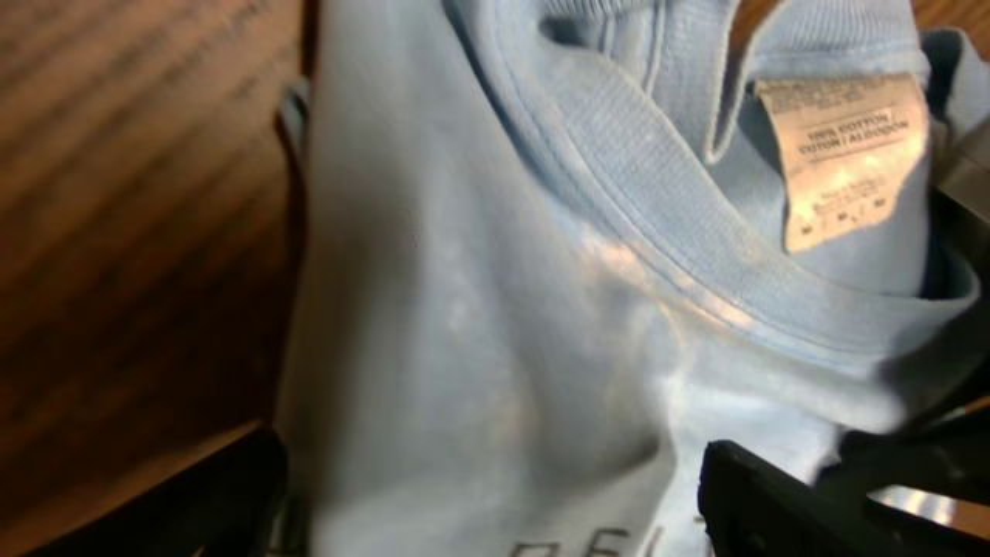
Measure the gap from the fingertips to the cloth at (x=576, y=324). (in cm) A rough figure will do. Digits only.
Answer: 4
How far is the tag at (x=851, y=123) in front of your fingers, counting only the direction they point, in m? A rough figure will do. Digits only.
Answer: 0.09
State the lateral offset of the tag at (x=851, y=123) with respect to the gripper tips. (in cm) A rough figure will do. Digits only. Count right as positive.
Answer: 11
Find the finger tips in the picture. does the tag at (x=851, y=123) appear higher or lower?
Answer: higher
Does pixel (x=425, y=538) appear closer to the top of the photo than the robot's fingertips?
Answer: no
